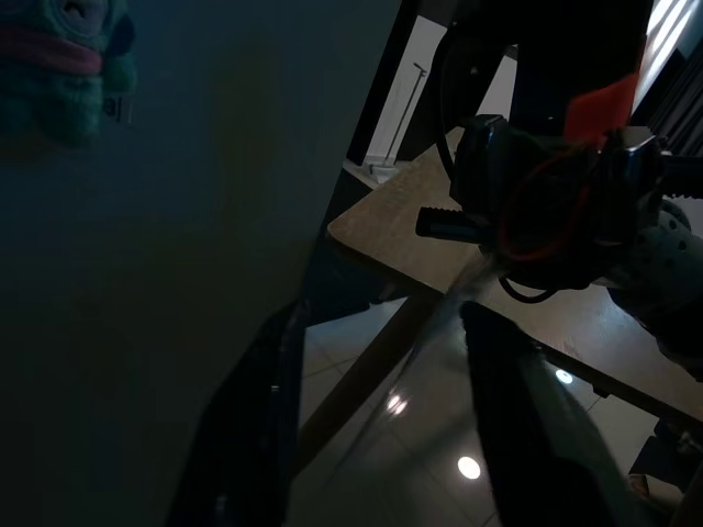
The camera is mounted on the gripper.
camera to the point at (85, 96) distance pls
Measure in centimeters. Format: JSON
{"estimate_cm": 20.6}
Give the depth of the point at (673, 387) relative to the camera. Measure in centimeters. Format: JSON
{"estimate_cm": 42.1}
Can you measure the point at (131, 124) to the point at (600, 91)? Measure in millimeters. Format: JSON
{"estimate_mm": 253}
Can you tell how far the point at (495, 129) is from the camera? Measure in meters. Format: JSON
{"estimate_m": 0.165}
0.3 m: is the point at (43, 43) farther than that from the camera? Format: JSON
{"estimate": false}
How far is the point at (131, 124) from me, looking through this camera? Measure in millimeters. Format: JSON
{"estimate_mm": 264}
